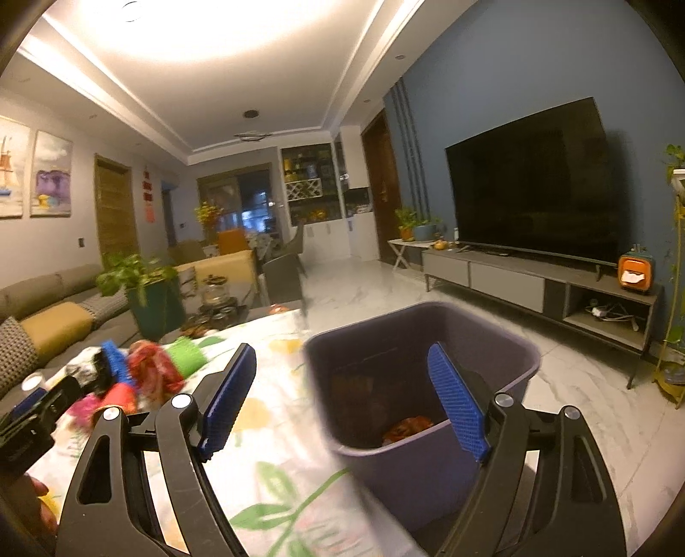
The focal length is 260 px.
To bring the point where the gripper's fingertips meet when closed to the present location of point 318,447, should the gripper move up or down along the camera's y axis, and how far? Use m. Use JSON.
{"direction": "down", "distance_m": 0.121}

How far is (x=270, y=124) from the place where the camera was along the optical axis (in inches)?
150.80

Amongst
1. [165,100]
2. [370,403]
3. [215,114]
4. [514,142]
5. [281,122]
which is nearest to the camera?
[370,403]

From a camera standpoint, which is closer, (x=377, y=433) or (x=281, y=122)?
(x=377, y=433)

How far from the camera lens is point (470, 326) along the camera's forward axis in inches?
12.23

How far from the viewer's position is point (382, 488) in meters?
0.17

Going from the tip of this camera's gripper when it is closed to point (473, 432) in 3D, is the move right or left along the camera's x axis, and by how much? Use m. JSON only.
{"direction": "right", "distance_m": 0.040}

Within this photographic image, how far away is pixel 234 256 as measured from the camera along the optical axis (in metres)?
2.18

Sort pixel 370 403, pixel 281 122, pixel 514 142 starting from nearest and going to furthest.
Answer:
pixel 370 403 < pixel 514 142 < pixel 281 122

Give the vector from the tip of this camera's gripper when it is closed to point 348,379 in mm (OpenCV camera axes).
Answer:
(10, 108, 247)

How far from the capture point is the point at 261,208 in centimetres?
475.9

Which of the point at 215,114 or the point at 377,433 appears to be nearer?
the point at 377,433

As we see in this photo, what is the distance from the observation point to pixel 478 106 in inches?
59.18

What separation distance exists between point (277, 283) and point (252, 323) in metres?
1.62

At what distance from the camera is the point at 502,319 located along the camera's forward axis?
1471mm

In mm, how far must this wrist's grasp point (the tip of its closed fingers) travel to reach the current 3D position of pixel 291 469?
148

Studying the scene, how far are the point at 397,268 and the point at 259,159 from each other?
131.29 inches

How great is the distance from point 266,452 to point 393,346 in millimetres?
244

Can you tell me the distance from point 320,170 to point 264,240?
2096 millimetres

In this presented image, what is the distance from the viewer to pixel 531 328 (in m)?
1.25

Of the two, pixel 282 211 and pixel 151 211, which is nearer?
pixel 151 211

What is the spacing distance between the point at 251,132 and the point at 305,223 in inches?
81.61

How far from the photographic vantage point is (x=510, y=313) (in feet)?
4.98

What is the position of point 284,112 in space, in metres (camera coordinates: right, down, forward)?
(-0.878, -2.613, 3.442)

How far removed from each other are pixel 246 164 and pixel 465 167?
163.20 inches

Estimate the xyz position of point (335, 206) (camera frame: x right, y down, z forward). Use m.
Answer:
(-0.104, -1.436, 4.933)

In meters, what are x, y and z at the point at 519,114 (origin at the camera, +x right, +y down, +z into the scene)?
(1.153, -1.080, 1.169)
